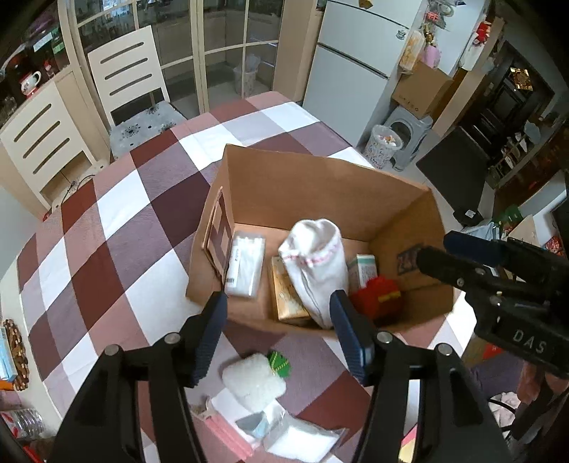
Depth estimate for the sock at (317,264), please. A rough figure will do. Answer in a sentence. The distance between the lens and the sock at (317,264) is 0.19 metres.
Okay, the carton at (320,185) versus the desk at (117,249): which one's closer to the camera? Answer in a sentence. Of the desk at (117,249) and the carton at (320,185), the one nearer the lens is the carton.
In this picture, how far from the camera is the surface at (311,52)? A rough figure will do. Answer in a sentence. In camera coordinates, the surface at (311,52) has a depth of 1.14 metres.
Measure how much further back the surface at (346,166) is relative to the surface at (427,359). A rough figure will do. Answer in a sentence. Along the depth axis, the surface at (346,166) lies beyond the surface at (427,359) by 0.14 metres.
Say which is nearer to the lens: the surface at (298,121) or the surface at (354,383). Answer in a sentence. Of the surface at (354,383) and the surface at (298,121), the one nearer the lens is the surface at (354,383).
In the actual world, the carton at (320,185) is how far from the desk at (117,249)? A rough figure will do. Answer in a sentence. Measured point to point, the carton at (320,185) and the desk at (117,249) are 0.32 metres apart.
